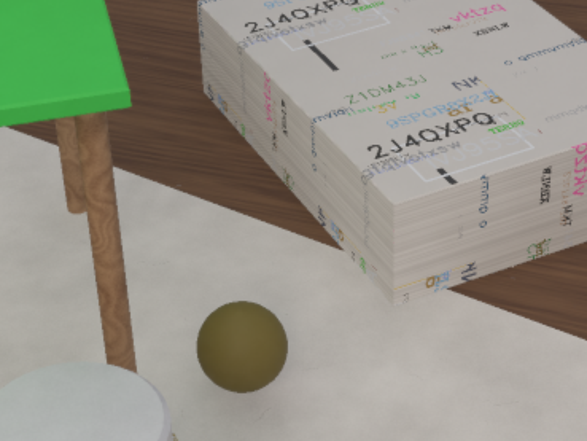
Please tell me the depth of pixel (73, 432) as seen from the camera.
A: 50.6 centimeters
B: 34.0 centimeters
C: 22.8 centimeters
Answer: A
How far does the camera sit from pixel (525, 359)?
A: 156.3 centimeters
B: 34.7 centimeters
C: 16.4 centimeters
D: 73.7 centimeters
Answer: D
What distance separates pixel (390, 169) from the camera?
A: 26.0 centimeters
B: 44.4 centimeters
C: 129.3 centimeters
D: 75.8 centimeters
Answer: D
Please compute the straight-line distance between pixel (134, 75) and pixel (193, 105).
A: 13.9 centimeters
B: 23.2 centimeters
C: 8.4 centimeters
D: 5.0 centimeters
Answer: D
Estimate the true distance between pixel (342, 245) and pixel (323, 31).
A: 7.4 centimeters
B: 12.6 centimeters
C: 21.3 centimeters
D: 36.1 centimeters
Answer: B
